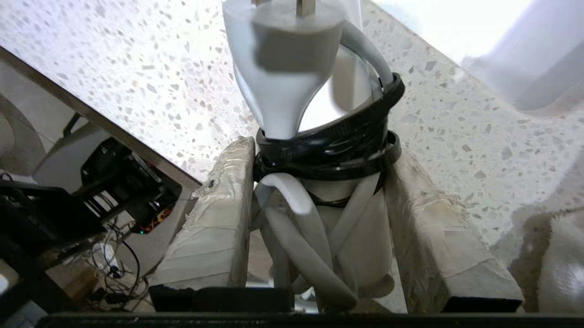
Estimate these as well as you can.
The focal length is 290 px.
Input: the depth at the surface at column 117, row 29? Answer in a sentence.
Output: It's 156 millimeters away.
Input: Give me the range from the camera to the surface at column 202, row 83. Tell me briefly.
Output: 153 millimeters or so.
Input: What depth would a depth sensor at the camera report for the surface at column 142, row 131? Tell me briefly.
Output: Looks like 173 millimeters.
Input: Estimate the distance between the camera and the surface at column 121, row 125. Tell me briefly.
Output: Depth: 175 millimeters.
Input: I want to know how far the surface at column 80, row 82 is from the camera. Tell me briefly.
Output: About 172 millimeters from the camera.
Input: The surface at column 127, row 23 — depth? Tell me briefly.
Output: Approximately 153 millimeters.
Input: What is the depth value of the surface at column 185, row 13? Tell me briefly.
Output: 144 millimeters or so.
